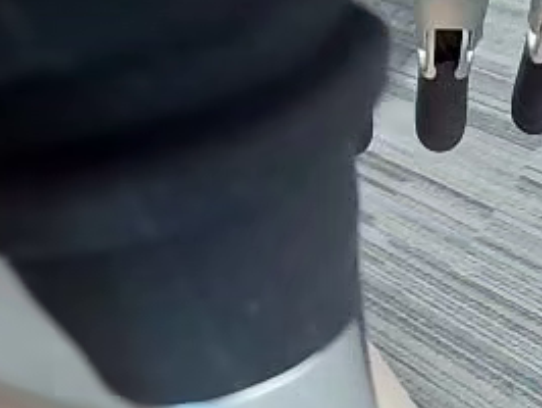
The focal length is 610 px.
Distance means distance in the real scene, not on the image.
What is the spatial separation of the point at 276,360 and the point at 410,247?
78.4 cm

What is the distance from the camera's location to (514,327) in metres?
0.698

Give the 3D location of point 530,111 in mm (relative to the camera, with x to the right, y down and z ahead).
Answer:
(81, -30, 191)

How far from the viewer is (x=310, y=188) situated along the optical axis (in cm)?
5.3

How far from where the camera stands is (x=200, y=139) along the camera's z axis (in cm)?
4.7

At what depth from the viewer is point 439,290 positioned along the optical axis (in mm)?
767

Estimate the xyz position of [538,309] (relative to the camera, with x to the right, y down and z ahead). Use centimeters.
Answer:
(31.9, 12.3, 69.7)

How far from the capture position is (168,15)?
0.045 m

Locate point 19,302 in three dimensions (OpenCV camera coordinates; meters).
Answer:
(-0.039, 0.016, 0.102)

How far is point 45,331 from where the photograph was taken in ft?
0.336

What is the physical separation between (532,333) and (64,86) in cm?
73.3

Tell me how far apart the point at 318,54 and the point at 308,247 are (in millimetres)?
16

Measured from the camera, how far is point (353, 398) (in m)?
0.065

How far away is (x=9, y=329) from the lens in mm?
102

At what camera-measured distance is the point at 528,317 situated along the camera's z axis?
0.698m

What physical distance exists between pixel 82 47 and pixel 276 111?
0.045 ft

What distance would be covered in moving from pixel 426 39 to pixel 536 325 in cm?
60.8
